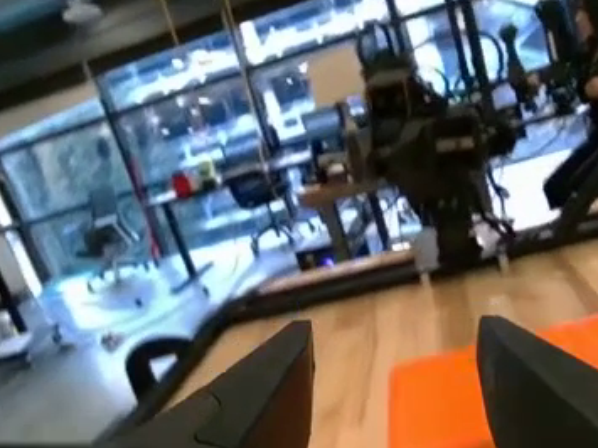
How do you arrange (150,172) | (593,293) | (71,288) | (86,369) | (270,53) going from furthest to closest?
(71,288), (150,172), (270,53), (86,369), (593,293)

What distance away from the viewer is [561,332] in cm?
36.7

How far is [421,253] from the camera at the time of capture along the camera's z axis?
0.74 metres

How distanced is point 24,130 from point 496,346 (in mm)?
5147

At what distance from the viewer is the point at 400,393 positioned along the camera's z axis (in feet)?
1.21

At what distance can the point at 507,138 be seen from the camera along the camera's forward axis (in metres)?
0.90

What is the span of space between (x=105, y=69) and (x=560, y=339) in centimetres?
456.9

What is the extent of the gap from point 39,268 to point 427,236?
4.70m

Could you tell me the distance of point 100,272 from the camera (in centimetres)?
474.1

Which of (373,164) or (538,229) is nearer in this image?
(373,164)

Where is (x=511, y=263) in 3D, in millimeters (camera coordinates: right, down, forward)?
(285, 53, 708)

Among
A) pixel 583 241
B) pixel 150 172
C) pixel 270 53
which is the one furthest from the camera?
pixel 150 172

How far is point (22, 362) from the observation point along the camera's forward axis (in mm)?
3864

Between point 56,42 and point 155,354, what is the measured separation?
14.450ft

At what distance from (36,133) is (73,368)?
2.06 m

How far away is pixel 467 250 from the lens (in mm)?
724

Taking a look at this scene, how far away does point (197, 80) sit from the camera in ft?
14.00

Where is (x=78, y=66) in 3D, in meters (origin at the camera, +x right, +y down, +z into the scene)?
(-1.700, -1.220, 4.472)

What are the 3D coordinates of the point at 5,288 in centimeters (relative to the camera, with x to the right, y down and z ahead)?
(-211.9, 47.8, 415.1)

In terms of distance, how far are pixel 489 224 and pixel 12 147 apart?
15.670ft

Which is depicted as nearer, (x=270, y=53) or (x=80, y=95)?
(x=270, y=53)

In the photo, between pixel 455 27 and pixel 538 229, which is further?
pixel 455 27

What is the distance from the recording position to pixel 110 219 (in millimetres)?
4634
